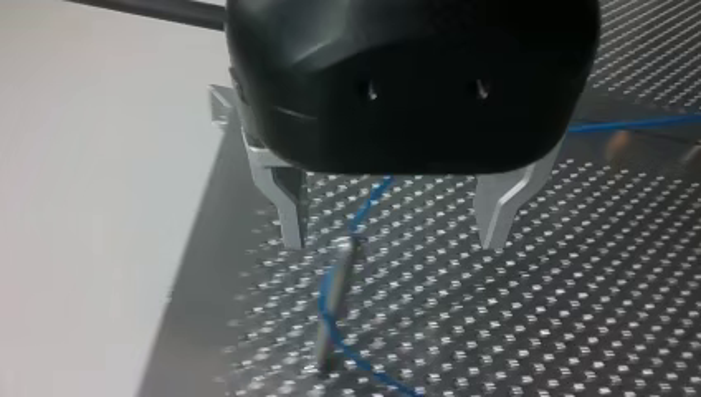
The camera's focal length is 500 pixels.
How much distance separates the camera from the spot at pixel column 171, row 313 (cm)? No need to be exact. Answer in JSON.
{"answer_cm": 35}
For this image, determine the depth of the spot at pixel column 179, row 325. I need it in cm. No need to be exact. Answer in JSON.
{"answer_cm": 35}
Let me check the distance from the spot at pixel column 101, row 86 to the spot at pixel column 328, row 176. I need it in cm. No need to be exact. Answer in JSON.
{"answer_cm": 23}
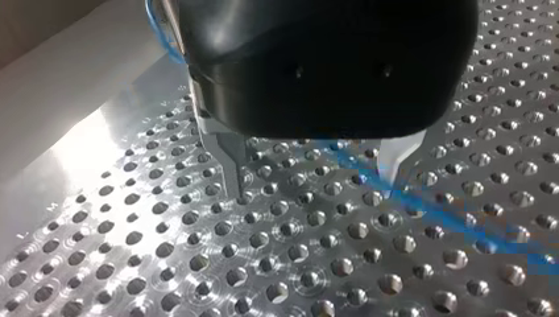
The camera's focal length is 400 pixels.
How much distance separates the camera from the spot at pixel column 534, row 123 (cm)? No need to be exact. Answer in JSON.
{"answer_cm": 21}
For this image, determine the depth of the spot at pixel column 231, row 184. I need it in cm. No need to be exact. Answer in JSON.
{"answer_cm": 18}
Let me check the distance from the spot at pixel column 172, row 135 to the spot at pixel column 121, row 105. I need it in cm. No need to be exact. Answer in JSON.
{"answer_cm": 6}
